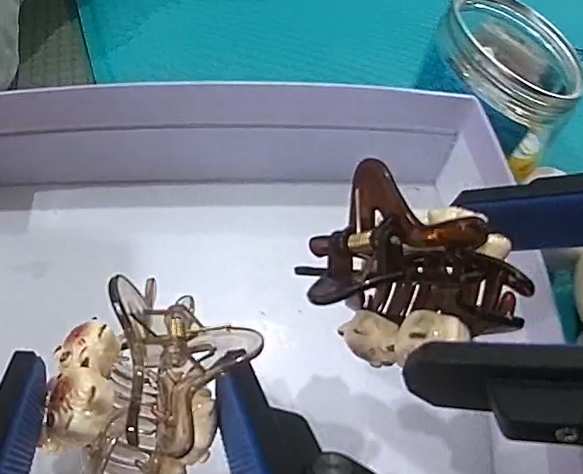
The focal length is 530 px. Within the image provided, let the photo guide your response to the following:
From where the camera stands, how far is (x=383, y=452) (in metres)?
0.183

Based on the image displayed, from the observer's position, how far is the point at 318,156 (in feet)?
0.727

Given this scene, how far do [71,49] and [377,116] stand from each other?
177 mm

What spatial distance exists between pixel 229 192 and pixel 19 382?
0.483 ft

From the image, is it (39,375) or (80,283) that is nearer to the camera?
(39,375)

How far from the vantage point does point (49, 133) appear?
0.615ft

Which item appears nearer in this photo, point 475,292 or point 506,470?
point 475,292

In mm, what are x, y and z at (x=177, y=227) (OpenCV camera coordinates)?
(-46, -4, 213)

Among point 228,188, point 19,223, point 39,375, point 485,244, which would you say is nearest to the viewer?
point 39,375

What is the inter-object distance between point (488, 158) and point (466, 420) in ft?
0.327

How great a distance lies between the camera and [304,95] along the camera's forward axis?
0.195 metres

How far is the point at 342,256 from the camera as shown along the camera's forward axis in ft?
0.390

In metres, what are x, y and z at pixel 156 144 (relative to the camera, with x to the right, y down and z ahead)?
(-0.052, -0.037, 0.203)

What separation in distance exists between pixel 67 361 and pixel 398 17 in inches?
12.55

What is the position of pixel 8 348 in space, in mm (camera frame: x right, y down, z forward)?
(-102, 43, 173)

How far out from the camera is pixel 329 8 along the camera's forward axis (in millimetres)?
329

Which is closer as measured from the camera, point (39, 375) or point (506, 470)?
point (39, 375)

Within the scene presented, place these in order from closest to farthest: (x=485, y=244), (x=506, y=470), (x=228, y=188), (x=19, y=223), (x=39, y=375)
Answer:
(x=39, y=375) < (x=485, y=244) < (x=506, y=470) < (x=19, y=223) < (x=228, y=188)

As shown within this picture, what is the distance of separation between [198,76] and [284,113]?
0.091 meters

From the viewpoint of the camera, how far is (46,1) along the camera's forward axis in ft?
0.939

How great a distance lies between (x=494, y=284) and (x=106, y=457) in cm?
9.1

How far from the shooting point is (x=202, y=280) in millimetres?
203

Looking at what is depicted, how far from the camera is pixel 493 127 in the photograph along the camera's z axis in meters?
0.219
